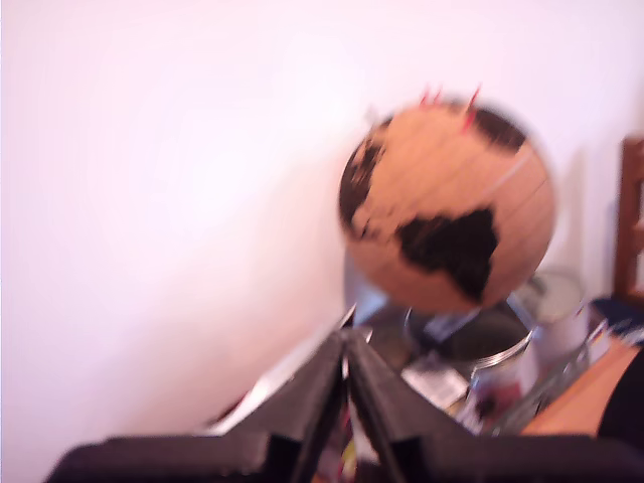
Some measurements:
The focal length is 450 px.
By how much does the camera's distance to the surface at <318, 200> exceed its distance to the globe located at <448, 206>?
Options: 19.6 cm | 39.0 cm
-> 19.6 cm
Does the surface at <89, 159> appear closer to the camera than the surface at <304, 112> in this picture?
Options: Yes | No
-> Yes
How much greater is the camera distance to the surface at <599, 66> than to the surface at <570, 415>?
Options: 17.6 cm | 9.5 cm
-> 17.6 cm
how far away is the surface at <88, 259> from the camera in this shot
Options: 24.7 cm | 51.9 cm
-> 51.9 cm
